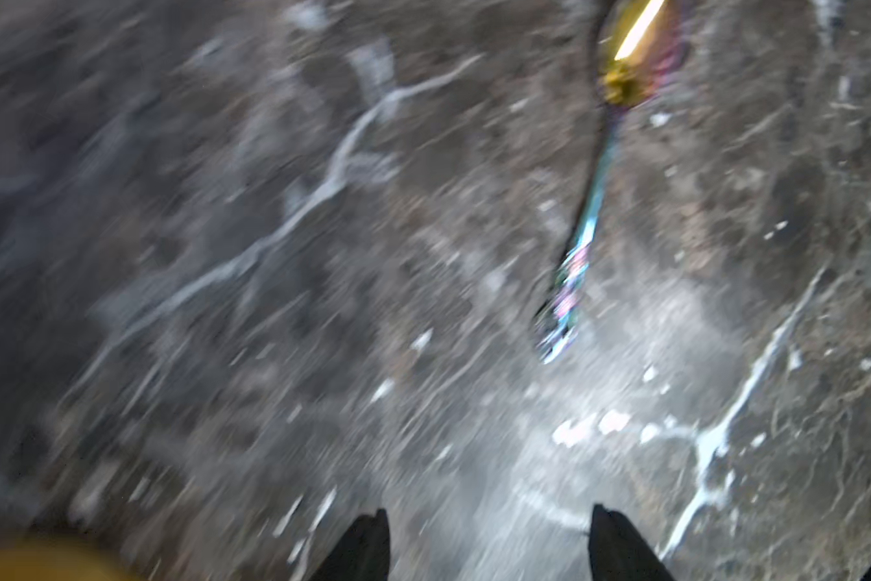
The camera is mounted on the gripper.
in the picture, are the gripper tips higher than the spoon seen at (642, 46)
no
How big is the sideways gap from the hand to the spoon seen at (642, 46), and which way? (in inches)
right by 2.8 inches
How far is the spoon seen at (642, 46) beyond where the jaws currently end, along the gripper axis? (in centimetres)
roughly 15.6 centimetres
